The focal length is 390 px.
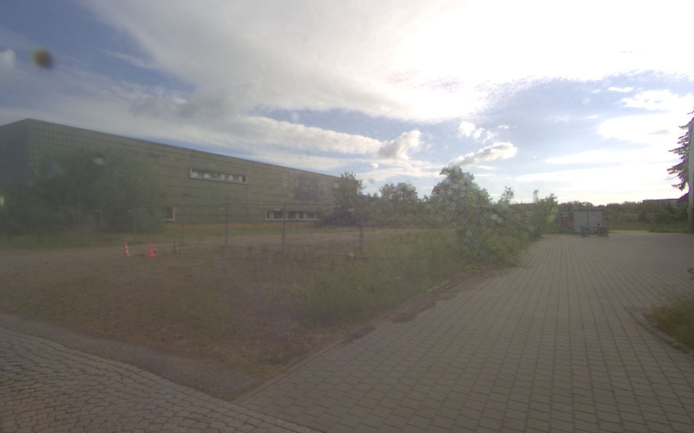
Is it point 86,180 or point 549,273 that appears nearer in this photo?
point 549,273

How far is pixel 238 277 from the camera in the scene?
8365 mm

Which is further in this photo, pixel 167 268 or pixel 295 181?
pixel 295 181

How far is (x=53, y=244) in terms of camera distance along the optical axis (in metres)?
19.8

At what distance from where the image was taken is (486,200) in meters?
65.8

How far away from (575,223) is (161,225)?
37.9 meters

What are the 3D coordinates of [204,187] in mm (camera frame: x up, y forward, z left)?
(3912, 54029, 19888)

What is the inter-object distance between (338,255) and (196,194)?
143 feet

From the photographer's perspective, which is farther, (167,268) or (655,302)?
(167,268)

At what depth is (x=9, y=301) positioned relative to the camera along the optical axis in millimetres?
6949

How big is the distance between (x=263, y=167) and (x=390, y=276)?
58.5 m

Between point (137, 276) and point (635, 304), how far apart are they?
10.9 m

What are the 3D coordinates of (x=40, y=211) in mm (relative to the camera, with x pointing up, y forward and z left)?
(324, 24377, 19494)

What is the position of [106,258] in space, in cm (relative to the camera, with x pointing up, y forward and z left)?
(-142, 1359, 850)

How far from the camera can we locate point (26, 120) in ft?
121

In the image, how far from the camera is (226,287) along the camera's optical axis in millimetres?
8433

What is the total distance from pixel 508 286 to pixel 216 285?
653 cm

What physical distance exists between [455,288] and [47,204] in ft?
92.2

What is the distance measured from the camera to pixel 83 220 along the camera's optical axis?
26158mm

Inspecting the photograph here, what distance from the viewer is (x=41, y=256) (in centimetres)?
1431

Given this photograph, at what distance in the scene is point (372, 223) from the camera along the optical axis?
187 ft

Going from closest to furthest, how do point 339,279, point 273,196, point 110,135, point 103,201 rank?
point 339,279, point 103,201, point 110,135, point 273,196

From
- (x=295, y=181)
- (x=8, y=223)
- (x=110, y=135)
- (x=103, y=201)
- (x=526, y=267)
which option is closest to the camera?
(x=526, y=267)
